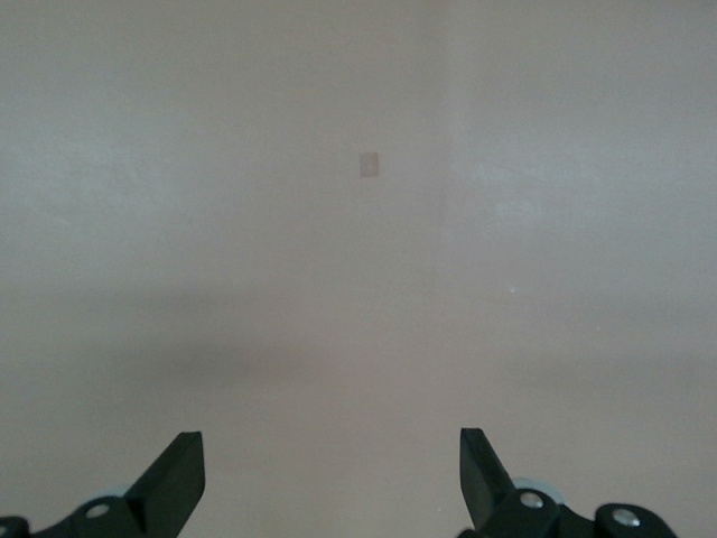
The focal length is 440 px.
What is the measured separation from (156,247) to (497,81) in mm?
477

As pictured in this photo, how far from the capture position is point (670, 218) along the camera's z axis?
1.828ft

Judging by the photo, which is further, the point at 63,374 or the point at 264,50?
the point at 63,374

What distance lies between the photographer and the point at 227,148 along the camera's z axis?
53.8cm

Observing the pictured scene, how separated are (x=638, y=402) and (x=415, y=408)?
0.30 m

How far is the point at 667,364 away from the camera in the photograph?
57.8 centimetres

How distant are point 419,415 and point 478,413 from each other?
0.08m

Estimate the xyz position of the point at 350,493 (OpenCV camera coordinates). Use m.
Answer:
(-0.016, 0.300, 0.590)

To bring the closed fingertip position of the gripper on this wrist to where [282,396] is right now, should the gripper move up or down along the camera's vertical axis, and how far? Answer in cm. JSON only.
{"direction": "down", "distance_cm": 10.0}

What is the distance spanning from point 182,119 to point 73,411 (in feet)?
1.34

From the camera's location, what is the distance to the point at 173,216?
547mm

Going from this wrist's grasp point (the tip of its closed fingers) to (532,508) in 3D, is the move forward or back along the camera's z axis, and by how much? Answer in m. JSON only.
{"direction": "back", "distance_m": 0.065}

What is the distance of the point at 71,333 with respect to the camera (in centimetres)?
56.0

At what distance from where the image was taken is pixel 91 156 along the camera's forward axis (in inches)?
21.13

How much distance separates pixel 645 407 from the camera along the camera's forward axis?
0.58m

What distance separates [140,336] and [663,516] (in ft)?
2.48

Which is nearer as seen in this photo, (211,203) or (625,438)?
(211,203)

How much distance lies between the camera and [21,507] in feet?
1.91

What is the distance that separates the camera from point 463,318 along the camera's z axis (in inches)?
22.32

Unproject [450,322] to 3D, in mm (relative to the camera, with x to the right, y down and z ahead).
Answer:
(116, 63, 567)

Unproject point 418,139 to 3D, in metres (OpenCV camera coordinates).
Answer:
(0.070, -0.168, 0.541)

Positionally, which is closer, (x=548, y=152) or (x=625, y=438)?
(x=548, y=152)

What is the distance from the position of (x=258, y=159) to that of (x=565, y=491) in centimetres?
60.7

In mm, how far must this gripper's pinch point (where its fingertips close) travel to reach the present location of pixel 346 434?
444

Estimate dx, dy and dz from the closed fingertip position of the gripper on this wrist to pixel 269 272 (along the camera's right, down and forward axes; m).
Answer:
(-0.108, -0.064, 0.392)
